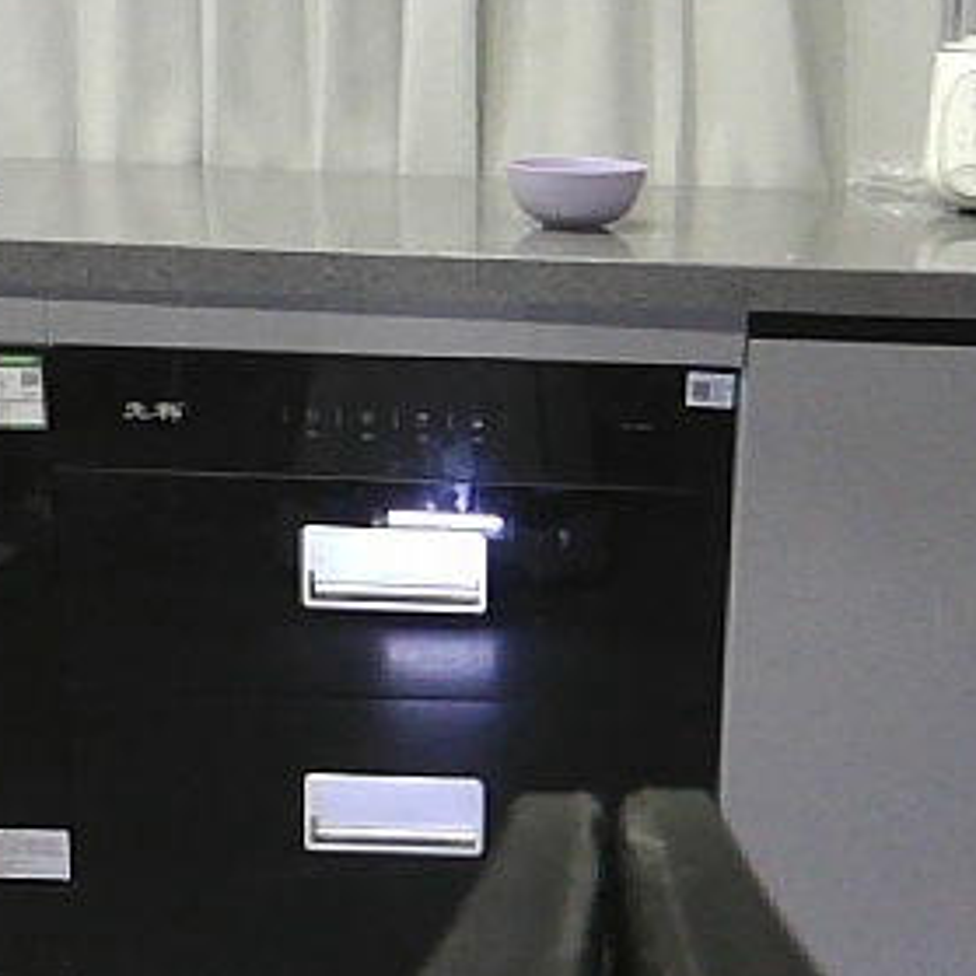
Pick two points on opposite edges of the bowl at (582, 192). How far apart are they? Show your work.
True size ≈ 11.3 cm
Edges: (512, 192), (638, 192)
Size in pixels = 638 − 512 = 126 px
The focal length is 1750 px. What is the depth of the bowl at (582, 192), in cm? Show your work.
Depth = focal length × true size ÷ size in pixels = 1750 × 11.3 ÷ 126 = 156.9 cm
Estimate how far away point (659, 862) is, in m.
0.105
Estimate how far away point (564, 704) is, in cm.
156.0
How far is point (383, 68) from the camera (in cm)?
202.8
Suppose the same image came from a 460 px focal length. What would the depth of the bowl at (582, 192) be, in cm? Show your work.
Depth = focal length × true size ÷ size in pixels = 460 × 11.3 ÷ 126 = 41.3 cm
